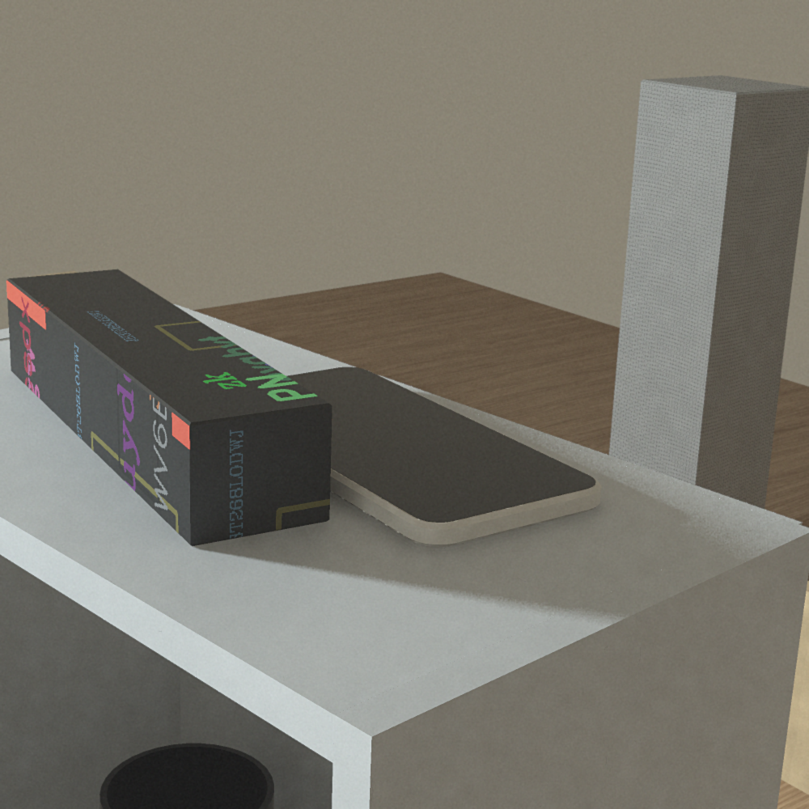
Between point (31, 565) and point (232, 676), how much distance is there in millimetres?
101

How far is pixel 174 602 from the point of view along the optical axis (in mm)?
413

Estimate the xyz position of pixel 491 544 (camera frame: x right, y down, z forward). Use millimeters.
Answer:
(27, 43, 460)

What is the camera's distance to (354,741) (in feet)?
1.161

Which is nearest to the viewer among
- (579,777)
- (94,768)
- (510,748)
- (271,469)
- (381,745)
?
(381,745)

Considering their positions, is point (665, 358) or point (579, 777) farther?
point (665, 358)

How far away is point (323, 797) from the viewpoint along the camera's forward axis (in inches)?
27.78

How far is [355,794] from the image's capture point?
35.8 cm

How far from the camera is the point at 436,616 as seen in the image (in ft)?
1.349

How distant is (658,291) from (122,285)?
9.376 feet

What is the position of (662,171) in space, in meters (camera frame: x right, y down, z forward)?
(0.574, -0.519, 3.287)

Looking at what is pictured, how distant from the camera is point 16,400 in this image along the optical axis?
574 mm

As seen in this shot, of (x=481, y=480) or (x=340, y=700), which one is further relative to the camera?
(x=481, y=480)

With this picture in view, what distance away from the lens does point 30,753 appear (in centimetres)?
72.2

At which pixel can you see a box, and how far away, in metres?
(173, 405), 0.451 metres

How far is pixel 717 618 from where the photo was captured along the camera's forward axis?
449mm

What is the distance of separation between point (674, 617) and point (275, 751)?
1.135 feet

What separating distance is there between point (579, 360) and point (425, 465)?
5250 mm
